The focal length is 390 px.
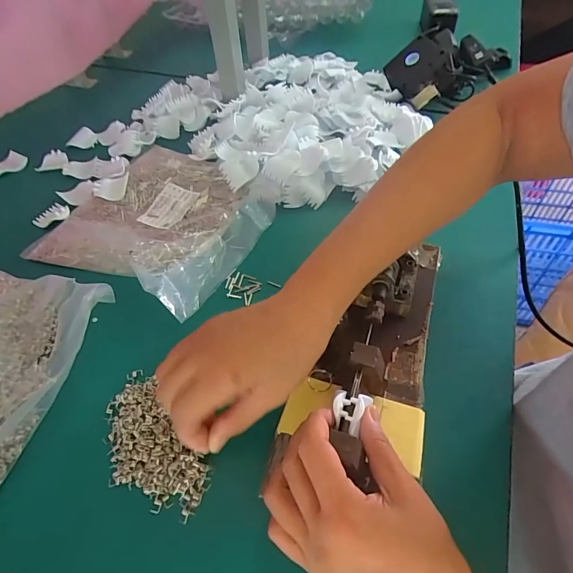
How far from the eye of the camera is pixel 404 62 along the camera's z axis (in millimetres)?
586

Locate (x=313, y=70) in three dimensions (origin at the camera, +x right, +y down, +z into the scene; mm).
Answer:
(47, -369, 661)

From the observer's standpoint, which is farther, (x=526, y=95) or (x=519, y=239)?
(x=519, y=239)

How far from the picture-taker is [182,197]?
47.6cm

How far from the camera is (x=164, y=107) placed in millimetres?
585

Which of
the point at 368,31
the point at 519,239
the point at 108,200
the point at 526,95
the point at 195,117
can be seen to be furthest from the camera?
the point at 368,31

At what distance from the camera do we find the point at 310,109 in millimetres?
547

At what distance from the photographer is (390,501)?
232mm

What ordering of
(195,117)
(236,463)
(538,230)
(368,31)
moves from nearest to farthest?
(236,463) < (195,117) < (368,31) < (538,230)

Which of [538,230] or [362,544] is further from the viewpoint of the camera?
[538,230]

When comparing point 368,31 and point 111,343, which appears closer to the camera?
point 111,343

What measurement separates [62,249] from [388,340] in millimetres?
369

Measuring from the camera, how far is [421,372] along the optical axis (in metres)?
0.331

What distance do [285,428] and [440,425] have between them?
0.396 ft

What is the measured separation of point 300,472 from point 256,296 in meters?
0.196

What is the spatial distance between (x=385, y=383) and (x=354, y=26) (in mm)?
797

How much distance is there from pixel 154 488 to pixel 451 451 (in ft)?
0.737

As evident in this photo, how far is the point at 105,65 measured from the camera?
740 mm

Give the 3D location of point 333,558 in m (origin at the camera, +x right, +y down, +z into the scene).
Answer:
(0.026, 0.150, 0.213)

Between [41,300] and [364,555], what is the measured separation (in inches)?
14.26

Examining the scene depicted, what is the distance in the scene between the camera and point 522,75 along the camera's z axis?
0.290m

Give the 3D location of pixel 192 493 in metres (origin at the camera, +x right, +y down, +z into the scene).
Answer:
(-0.070, 0.153, 0.287)

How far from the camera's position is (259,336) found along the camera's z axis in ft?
0.840
